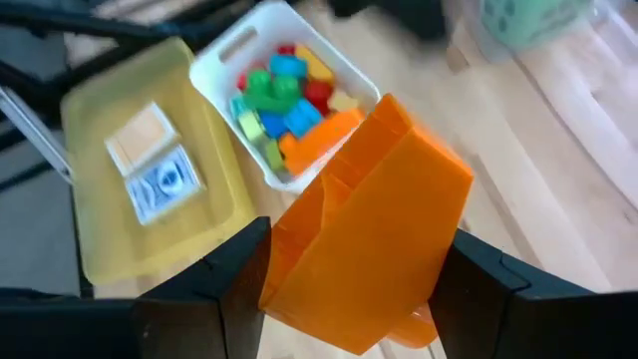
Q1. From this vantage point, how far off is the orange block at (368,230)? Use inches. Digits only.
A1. 3

